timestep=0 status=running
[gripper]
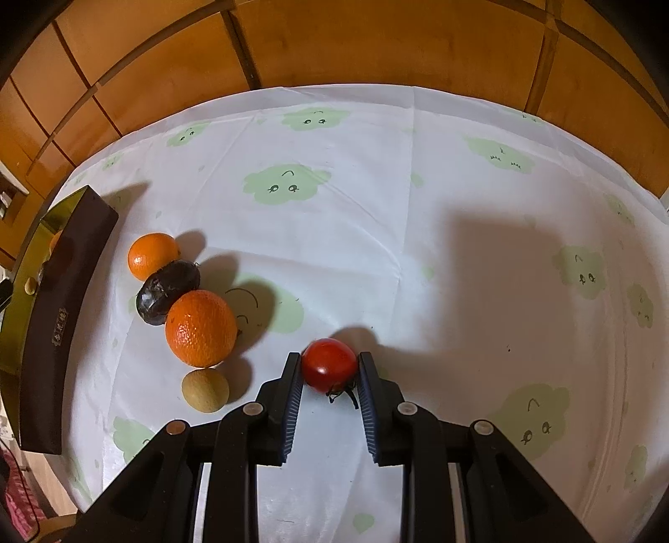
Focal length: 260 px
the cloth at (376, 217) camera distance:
15.5 centimetres
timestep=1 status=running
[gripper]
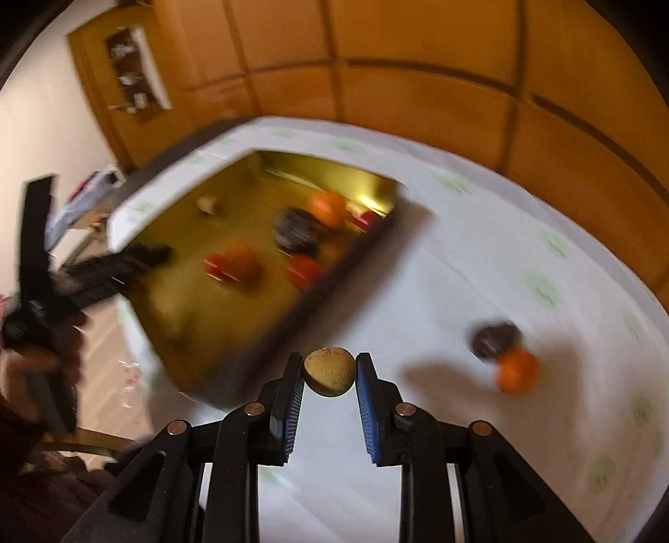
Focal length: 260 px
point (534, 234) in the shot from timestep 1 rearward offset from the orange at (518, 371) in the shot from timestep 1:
10.5 centimetres
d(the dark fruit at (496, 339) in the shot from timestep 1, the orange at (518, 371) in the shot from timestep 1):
3.3 centimetres
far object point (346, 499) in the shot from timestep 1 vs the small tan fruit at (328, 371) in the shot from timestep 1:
point (346, 499) in the shot from timestep 1
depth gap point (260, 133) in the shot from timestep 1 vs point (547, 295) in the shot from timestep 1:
32.9 centimetres
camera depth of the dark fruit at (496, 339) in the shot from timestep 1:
17.0 centimetres
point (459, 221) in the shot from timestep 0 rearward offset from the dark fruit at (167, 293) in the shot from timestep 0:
2.9 centimetres
